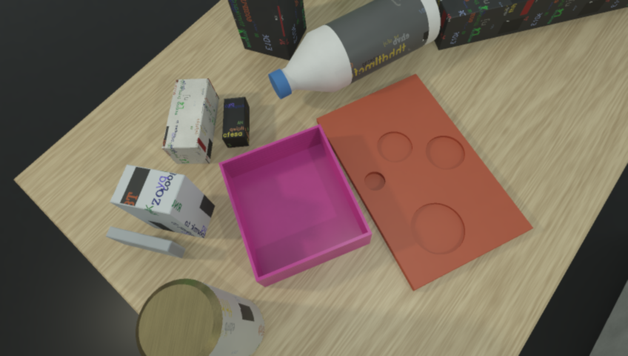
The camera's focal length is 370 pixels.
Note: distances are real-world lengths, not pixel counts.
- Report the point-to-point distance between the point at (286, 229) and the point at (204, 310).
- roughly 0.16m
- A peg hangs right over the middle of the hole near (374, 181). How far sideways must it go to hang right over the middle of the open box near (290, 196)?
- roughly 0.09m
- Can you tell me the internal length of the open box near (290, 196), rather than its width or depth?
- roughly 0.12m
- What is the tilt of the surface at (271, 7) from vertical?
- roughly 0 deg
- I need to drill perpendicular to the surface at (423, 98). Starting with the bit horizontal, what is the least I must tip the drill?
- roughly 90 deg
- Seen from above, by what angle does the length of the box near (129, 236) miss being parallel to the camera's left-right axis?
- roughly 14 deg
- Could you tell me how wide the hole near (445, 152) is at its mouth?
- roughly 0.04m
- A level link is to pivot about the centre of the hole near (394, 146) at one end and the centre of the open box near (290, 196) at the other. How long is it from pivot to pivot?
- roughly 0.12m
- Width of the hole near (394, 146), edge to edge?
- roughly 0.04m
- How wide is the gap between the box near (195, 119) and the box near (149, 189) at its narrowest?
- roughly 0.04m
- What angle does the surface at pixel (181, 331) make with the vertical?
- roughly 90 deg
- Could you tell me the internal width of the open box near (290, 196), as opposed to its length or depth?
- roughly 0.10m
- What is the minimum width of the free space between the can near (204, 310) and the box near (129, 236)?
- roughly 0.06m
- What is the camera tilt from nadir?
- roughly 24 deg
